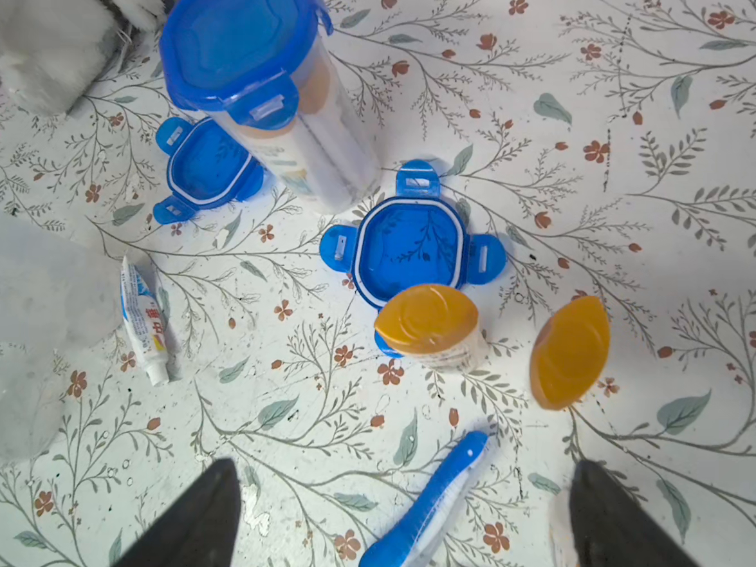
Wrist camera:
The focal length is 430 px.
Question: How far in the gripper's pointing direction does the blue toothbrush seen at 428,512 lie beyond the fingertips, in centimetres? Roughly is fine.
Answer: 9 centimetres

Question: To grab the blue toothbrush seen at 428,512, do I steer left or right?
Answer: Right

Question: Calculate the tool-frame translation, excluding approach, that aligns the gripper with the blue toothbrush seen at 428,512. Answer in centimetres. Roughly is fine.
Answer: 1 centimetre to the right, 15 centimetres down

